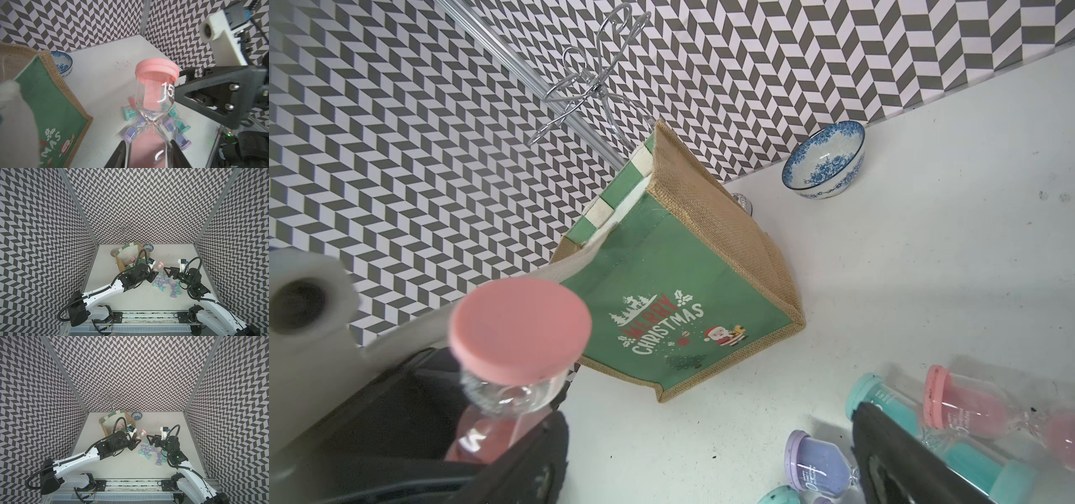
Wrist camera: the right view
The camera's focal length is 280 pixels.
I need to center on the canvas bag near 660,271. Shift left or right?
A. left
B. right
A.
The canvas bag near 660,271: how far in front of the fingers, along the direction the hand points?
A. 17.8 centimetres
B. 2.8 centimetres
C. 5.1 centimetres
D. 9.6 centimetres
A.
